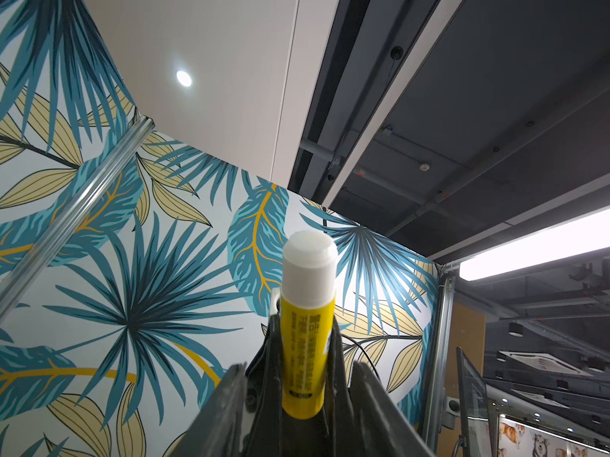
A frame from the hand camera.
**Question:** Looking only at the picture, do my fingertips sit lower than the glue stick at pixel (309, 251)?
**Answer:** Yes.

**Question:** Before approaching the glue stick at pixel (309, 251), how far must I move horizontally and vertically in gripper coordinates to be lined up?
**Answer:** The sideways and vertical offset from the gripper's axis to the glue stick at pixel (309, 251) is 5 mm to the right and 37 mm up.

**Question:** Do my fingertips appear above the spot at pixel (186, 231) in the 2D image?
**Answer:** No.

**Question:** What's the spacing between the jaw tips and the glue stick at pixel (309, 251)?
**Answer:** The distance from the fingertips to the glue stick at pixel (309, 251) is 42 mm.

